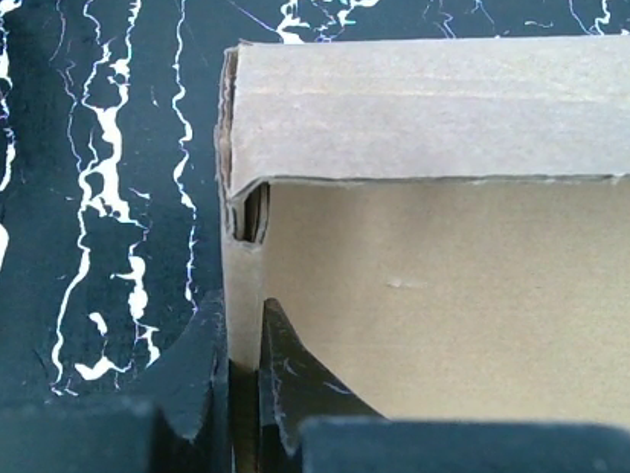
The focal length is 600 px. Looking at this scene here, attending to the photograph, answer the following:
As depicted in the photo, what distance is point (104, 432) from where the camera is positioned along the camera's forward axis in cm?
3.3

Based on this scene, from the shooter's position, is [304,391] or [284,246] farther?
[284,246]

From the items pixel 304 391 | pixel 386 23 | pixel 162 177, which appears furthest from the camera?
pixel 386 23

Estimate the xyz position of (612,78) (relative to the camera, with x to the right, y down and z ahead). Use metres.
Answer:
(0.052, -0.028, 0.110)

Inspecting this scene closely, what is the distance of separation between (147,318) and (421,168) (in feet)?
0.636

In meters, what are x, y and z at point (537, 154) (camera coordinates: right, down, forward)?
(0.034, -0.013, 0.095)

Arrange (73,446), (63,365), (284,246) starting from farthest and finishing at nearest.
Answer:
(63,365)
(284,246)
(73,446)

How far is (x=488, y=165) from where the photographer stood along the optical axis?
93mm

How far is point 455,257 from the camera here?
0.168m

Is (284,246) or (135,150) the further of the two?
(135,150)

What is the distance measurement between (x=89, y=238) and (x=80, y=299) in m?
0.029

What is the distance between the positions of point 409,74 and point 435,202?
55 mm

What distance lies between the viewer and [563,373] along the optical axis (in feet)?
0.642

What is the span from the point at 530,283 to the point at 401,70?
0.284 ft

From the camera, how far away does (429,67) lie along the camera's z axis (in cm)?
11.4

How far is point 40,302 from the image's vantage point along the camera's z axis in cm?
26.0

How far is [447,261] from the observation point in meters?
0.168

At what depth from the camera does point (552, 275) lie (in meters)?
0.172

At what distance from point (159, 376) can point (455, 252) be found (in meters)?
0.103

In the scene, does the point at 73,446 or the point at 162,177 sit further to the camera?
the point at 162,177

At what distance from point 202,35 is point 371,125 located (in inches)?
9.06

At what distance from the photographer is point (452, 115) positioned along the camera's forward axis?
4.04 inches

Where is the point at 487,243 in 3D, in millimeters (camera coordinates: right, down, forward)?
(46, 2, 166)
